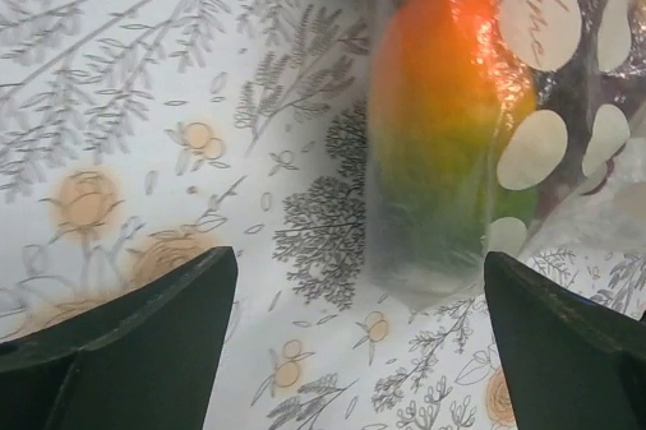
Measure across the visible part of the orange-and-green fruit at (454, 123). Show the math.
True size: about 5.1 cm
Edges: (369, 123), (520, 123)
Size in pixels = 520 - 369 = 151 px
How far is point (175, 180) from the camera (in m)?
0.186
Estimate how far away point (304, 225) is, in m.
0.214
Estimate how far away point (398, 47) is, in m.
0.161
